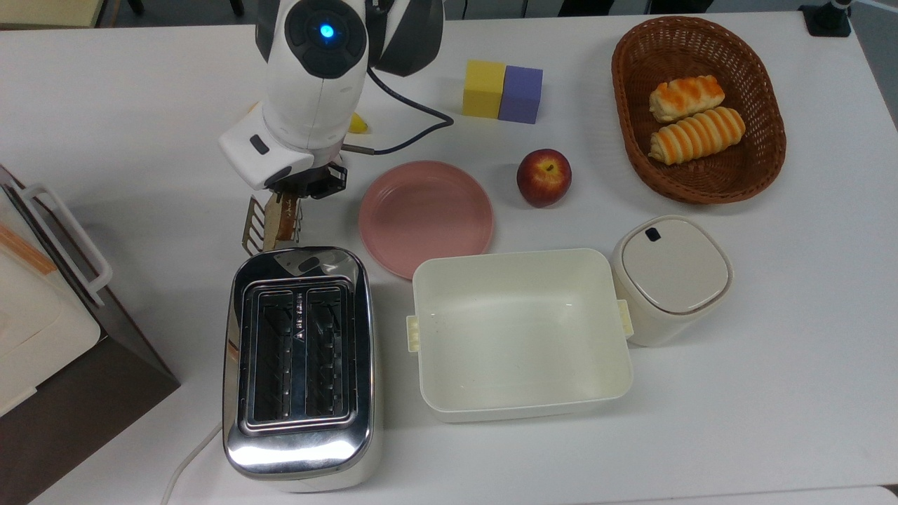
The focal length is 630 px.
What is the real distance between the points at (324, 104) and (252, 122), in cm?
11.9
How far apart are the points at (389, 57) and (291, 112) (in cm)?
12.1
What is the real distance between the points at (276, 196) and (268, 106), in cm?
23.3
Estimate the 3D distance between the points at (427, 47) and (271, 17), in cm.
15.0
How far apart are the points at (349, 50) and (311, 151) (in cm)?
13.5
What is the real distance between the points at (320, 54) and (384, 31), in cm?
10.6
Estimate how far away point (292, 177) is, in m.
0.701
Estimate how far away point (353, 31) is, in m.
0.531
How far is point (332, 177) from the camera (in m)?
0.772
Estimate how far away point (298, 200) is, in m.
0.838
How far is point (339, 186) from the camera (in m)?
0.776
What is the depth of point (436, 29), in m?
0.620
